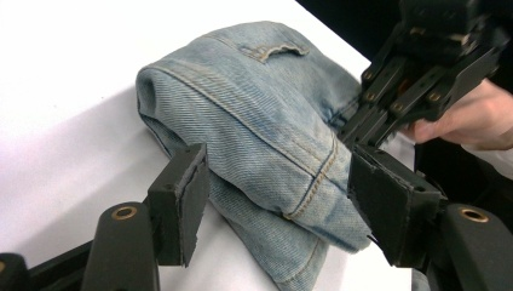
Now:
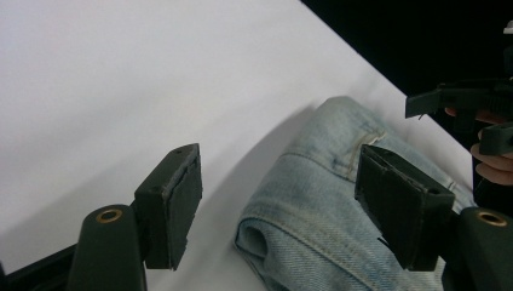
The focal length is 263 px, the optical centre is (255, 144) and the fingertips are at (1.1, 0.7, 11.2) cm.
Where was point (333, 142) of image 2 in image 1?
[249, 39]
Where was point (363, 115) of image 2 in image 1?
[291, 35]
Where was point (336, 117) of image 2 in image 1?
[261, 27]
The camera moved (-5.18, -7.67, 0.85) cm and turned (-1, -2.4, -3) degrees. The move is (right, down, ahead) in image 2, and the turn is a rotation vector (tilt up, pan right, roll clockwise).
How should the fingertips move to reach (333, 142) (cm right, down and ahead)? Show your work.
Same point in image 1: (249, 39)
Lens distortion: small
Corrected for the turn = (249, 39) rotated by (1, 2.4, 3) degrees = (266, 34)
Parallax in y = 34 - 142 = -108 px
Pixels from centre = 34 - 144 = -110 px
Depth = (focal length * move down - pixels from centre * move ahead) / parallax = (263 * (-7.67) - (-110) * 0.85) / (-108) = (-2017.21 - (-93.5)) / (-108) = -1923.71 / (-108) = 17.8 cm
Right of the camera = (x - centre x) * depth / focal length = (333 - 255) * 17.8 / 263 = 5.3 cm
Down from the camera = (y - centre y) * depth / focal length = (142 - 144) * 17.8 / 263 = -0.1 cm
From the fingertips = (right, down, depth) - fingertips = (5.3, -0.1, 17.8) - (1.1, 0.7, 11.2) = (4.2, -0.8, 6.6) cm
Between the fingers? no
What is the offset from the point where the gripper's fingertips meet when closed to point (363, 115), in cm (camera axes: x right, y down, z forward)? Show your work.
Same point in image 1: (291, 35)
Lens distortion: small
Corrected for the turn = (291, 35) rotated by (1, 2.4, 3) degrees = (308, 31)
Parallax in y = 31 - 115 = -84 px
Pixels from centre = 31 - 144 = -113 px
Depth = (focal length * move down - pixels from centre * move ahead) / parallax = (263 * (-7.67) - (-113) * 0.85) / (-84) = (-2017.21 - (-96.05)) / (-84) = -1921.16 / (-84) = 22.9 cm
Right of the camera = (x - centre x) * depth / focal length = (363 - 255) * 22.9 / 263 = 9.4 cm
Down from the camera = (y - centre y) * depth / focal length = (115 - 144) * 22.9 / 263 = -2.5 cm
From the fingertips = (right, down, depth) - fingertips = (9.4, -2.5, 22.9) - (1.1, 0.7, 11.2) = (8.3, -3.2, 11.7) cm
Between the fingers? no
